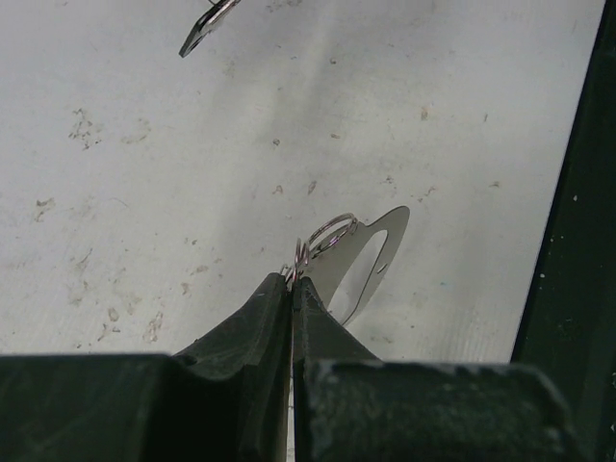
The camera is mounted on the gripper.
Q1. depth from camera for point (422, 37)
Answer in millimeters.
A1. Somewhere near 316mm.

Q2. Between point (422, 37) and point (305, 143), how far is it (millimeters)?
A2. 122mm or so.

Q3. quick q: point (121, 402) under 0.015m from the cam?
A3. no

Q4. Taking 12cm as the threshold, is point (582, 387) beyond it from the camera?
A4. yes

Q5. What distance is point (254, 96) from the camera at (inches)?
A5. 12.6in.

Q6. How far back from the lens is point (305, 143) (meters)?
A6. It's roughly 0.306m from the lens.

